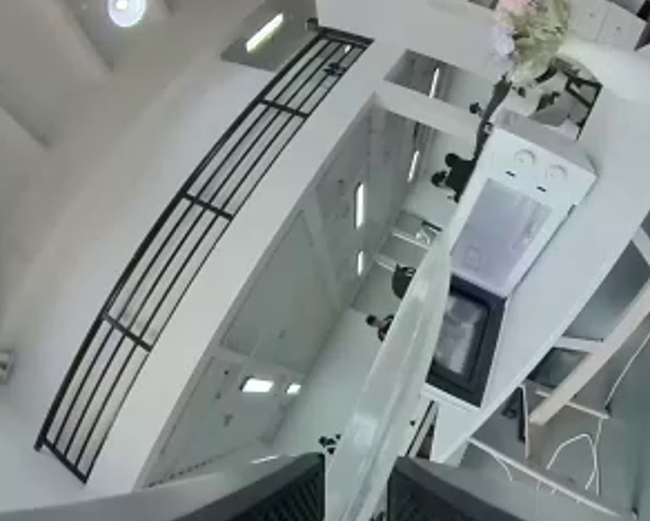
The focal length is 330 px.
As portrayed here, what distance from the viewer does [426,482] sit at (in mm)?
78

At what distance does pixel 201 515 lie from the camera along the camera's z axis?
62 mm

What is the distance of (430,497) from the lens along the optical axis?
73 mm

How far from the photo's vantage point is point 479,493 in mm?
69

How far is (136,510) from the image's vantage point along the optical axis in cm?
6.1
